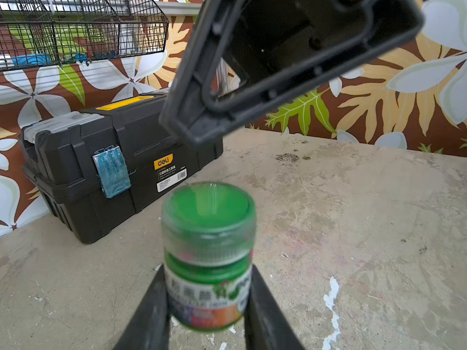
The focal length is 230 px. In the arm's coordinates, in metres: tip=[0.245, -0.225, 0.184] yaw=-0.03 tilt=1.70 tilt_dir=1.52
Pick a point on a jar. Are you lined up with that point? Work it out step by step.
Jar: at (208, 230)
Where the gripper would land if lowered vertically: (210, 277)
Gap right in the image ≈ 0.004 m
Gap up in the image ≈ -0.020 m, after correcting for the viewing angle (in raw pixels, the point is above the landing spot)
Image right, in the arm's axes = (cos(yaw), sin(yaw)) = (cos(-0.03), sin(-0.03)) = (1.000, -0.030)
Image up, in the arm's axes = (-sin(yaw), cos(yaw)) = (0.030, 1.000)
Move = gap right × image right + gap up × image up = 0.004 × (1.000, -0.030) + (-0.020) × (0.030, 1.000) = (0.003, -0.020) m
Goal = tip + move = (0.245, -0.225) + (0.003, -0.020) = (0.248, -0.245) m
Distance to move = √(0.003² + (-0.020)²) = 0.02022 m
Lined up (within 0.02 m)? 0.02022 ≥ 0.02, so no
